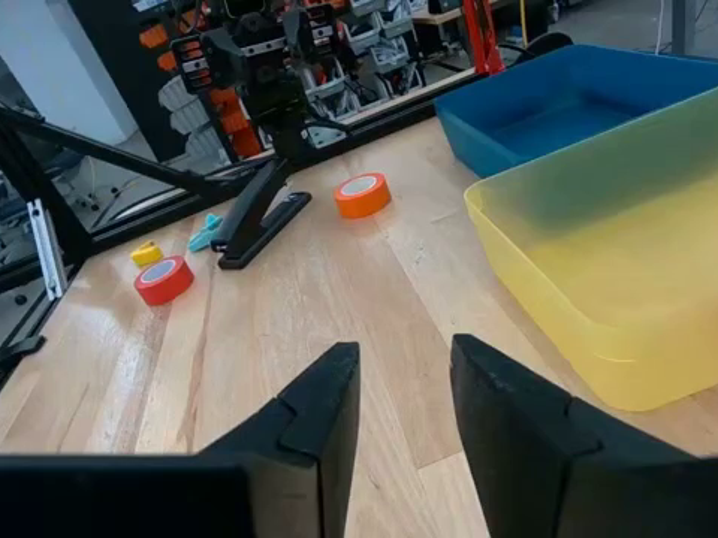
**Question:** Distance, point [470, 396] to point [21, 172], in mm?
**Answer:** It's about 750 millimetres.

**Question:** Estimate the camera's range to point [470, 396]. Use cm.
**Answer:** Roughly 8.9 centimetres from the viewpoint.

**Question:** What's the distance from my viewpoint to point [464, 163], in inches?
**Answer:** That's 20.0 inches.

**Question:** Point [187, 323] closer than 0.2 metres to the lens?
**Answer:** nope

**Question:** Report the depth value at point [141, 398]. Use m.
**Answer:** That's 0.355 metres.

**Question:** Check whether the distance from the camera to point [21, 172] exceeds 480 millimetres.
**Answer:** yep

